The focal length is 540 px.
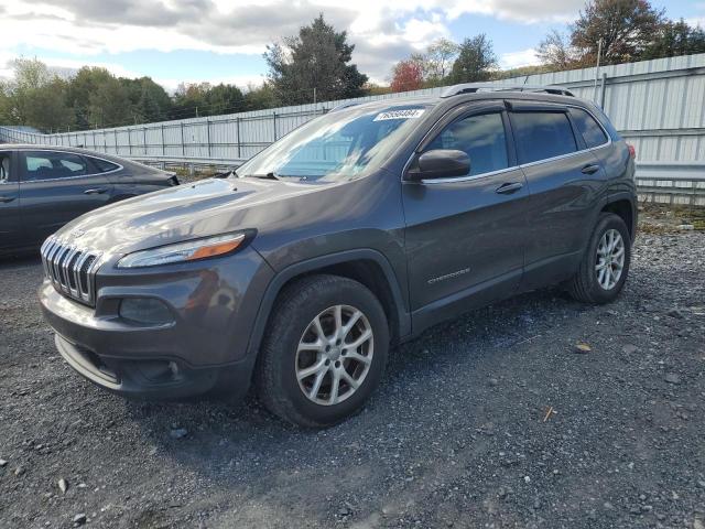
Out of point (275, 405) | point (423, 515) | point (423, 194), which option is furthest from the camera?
point (423, 194)

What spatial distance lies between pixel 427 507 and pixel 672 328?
2.85 m

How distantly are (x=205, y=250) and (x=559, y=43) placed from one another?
43298 mm

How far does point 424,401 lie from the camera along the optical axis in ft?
10.6

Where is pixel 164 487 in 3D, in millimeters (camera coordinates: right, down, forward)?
(-870, 1033, 2521)

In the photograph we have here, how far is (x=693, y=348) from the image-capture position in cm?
381

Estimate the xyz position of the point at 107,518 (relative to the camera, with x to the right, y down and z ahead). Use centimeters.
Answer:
(-105, 108, 233)

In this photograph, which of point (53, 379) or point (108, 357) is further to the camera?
point (53, 379)

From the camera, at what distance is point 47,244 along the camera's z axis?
3180 mm

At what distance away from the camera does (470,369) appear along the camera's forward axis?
3.62 m

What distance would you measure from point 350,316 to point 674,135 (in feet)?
31.7

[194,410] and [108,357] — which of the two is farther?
[194,410]

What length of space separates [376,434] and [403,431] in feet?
0.49

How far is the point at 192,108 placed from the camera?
53281mm

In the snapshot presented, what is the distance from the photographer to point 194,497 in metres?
2.45

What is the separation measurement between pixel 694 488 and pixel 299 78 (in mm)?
47428

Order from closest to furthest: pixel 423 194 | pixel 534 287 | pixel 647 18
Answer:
1. pixel 423 194
2. pixel 534 287
3. pixel 647 18

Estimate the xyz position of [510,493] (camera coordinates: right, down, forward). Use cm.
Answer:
(70, 102, 242)

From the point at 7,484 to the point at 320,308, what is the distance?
1.68 meters

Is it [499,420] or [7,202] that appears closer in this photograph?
[499,420]

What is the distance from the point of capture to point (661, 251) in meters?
6.49

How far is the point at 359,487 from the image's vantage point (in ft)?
8.16

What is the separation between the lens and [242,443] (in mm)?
2863
